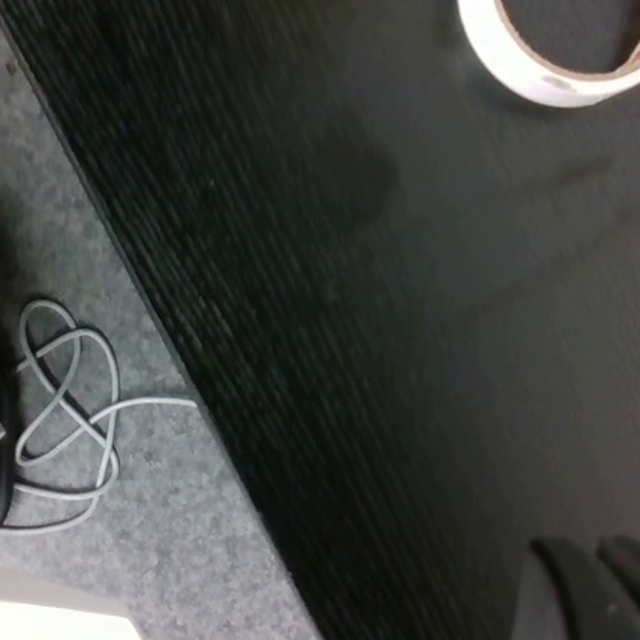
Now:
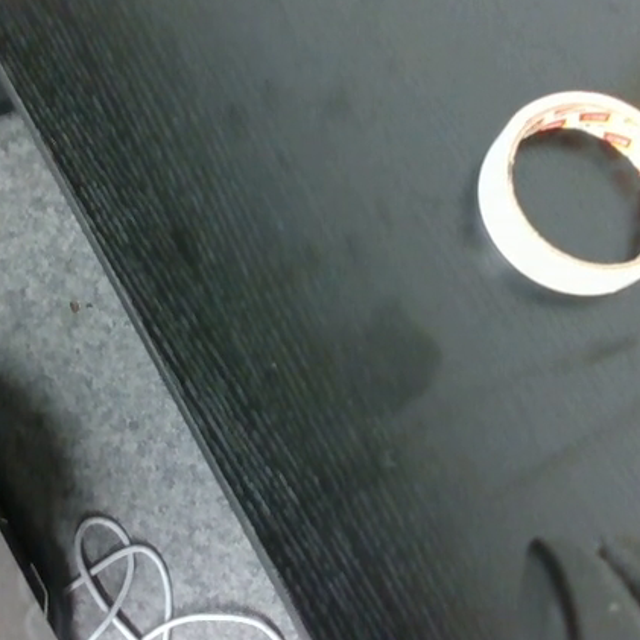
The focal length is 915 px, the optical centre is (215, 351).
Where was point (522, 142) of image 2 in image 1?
out of view
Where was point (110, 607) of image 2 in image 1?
[56, 389]
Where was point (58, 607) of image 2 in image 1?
[4, 389]
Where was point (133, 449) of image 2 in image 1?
[78, 229]
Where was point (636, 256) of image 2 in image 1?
[622, 63]
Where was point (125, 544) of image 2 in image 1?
[71, 328]
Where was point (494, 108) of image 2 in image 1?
out of view
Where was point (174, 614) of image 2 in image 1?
[120, 397]
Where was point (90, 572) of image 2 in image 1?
[36, 354]
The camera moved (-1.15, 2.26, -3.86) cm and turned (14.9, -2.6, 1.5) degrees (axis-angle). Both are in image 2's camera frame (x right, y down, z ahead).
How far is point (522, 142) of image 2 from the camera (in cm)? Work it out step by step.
In image 1: out of view, so can't triangulate
Depth ≈ 45.8 cm
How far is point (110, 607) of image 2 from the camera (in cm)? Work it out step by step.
In image 1: (56, 389)
Lens distortion: small
With the camera's turn undone = (56, 389) rotated by (-14.9, 2.6, -1.5) degrees = (97, 638)
Disparity in y = 638 - 607 = 31 px
Pixels from centre = 638 - 351 = 287 px
Depth = (focal length * move down - pixels from centre * move ahead) / disparity = (915 * 2.26 - 287 * (-3.86)) / 31 = (2067.9 - (-1107.82)) / 31 = 3175.72 / 31 = 102.4 cm
